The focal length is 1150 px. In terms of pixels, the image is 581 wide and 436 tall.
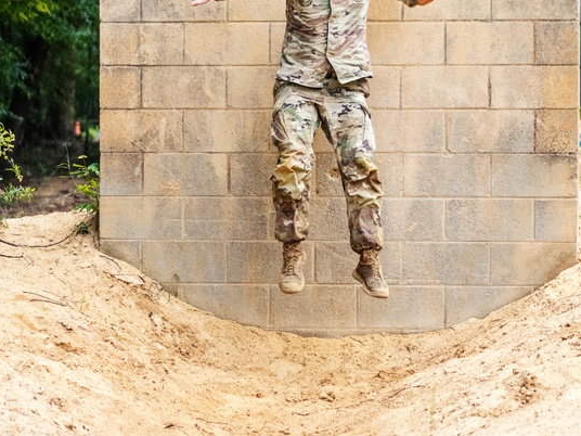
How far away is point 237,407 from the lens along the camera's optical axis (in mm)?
6025

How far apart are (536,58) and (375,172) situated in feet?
4.38

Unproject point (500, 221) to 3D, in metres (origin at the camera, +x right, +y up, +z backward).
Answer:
(1.26, -0.02, -6.88)

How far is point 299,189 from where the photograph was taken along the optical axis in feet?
20.5

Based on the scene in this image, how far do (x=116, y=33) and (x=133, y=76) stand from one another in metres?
0.28

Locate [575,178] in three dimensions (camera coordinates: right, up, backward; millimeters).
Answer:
(1696, 235, -6808)

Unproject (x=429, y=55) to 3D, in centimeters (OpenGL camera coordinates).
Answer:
(83, 97, -685)

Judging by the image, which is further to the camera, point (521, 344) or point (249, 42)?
point (249, 42)

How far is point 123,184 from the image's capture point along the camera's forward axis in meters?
7.15

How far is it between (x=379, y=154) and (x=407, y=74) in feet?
1.66

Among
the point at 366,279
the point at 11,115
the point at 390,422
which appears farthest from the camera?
the point at 11,115

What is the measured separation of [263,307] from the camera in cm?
710

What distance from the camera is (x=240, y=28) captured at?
6.95m

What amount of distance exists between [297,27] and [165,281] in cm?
183

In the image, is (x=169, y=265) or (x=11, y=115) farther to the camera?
(x=11, y=115)

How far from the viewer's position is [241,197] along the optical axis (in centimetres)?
704

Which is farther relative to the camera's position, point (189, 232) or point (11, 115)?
point (11, 115)

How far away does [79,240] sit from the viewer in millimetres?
7324

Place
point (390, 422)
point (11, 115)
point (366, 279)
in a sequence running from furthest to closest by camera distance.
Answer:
point (11, 115) > point (366, 279) > point (390, 422)

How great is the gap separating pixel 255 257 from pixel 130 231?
793mm

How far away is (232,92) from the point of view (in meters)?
6.99

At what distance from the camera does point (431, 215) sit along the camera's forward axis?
6913 millimetres

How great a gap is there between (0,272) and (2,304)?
0.57m
